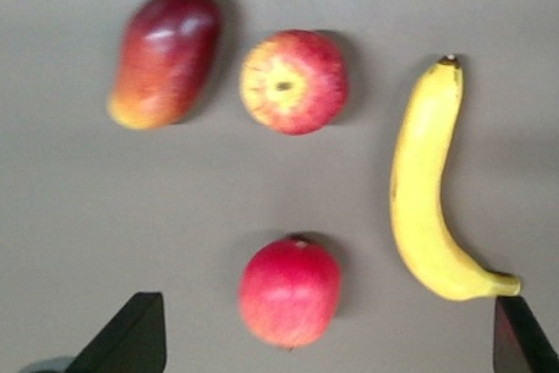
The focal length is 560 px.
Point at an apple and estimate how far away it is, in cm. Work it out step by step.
Position in the image: (293, 75)
Edges: (240, 81), (347, 81)
Size in pixels = 347 − 240 = 107 px
True size ≈ 7.2 cm
Distance = focal length × true size ÷ size in pixels = 560 × 7.2 ÷ 107 = 37.7 cm
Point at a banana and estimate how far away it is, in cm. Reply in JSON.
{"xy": [438, 263], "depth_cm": 41.1}
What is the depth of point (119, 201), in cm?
48.7
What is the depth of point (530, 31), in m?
0.402
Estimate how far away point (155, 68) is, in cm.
39.5
